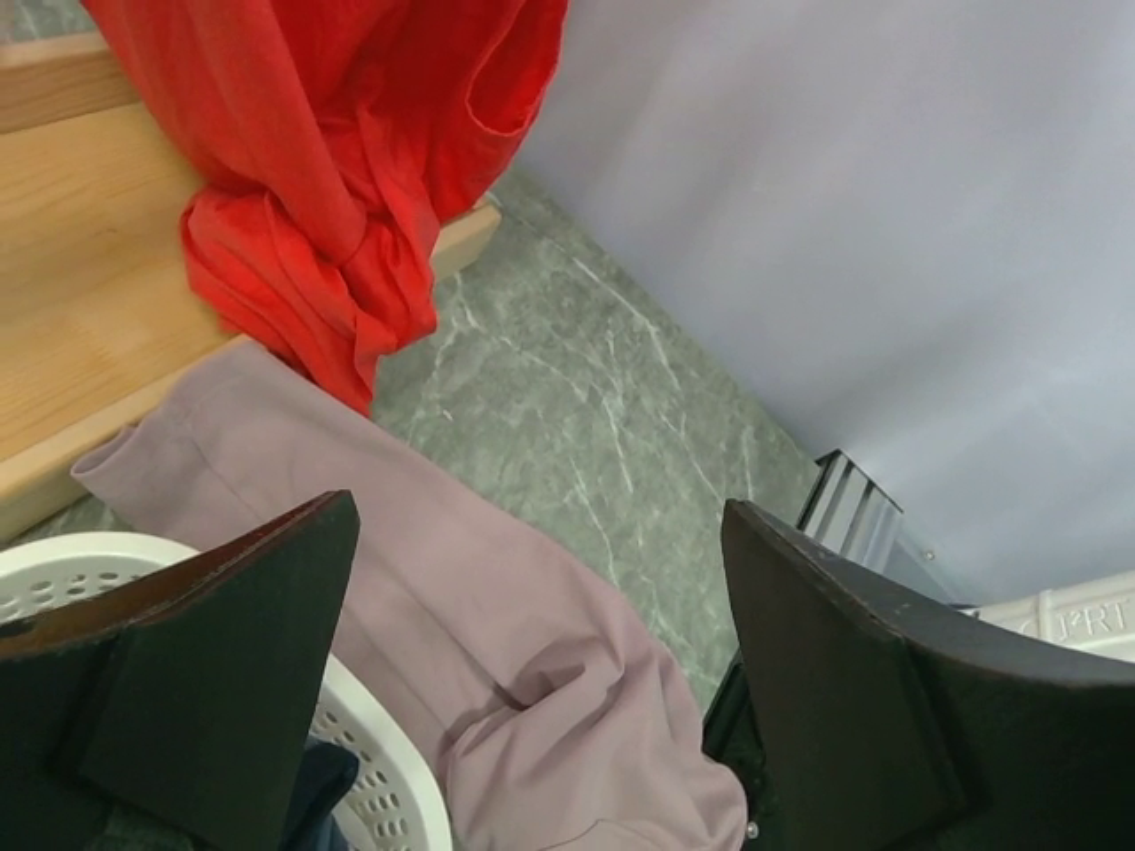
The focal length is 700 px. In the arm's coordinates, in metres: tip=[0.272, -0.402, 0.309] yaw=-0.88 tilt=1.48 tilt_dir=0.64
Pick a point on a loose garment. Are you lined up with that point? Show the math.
Loose garment: at (532, 639)
Going straight down, the gripper lands at: (294, 726)
Offset right in the image ≈ 0.128 m
Offset up in the image ≈ 0.061 m
Image right, in the arm's axes = (cos(yaw), sin(yaw)) = (cos(-0.88), sin(-0.88)) = (0.637, -0.771)
Image up, in the arm's axes = (-sin(yaw), cos(yaw)) = (0.771, 0.637)
Move = offset right × image right + offset up × image up = 0.128 × (0.637, -0.771) + 0.061 × (0.771, 0.637) = (0.129, -0.060) m
Goal = tip + move = (0.272, -0.402) + (0.129, -0.060) = (0.401, -0.462) m
Length of the move = √(0.129² + (-0.060)²) = 0.142 m
Lined up (within 0.02 m)? 0.142 ≥ 0.02, so no
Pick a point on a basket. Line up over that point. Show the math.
Basket: at (382, 780)
Going straight down, the gripper lands at: (294, 726)
Offset right in the image ≈ 0.031 m
Offset up in the image ≈ -0.031 m
Image right, in the arm's axes = (cos(yaw), sin(yaw)) = (cos(-0.88), sin(-0.88)) = (0.637, -0.771)
Image up, in the arm's axes = (-sin(yaw), cos(yaw)) = (0.771, 0.637)
Move = offset right × image right + offset up × image up = 0.031 × (0.637, -0.771) + (-0.031) × (0.771, 0.637) = (-0.004, -0.044) m
Goal = tip + move = (0.272, -0.402) + (-0.004, -0.044) = (0.268, -0.446) m
Length of the move = √((-0.004)² + (-0.044)²) = 0.044 m
Lined up before moving (within 0.02 m)? 0.044 ≥ 0.02, so no
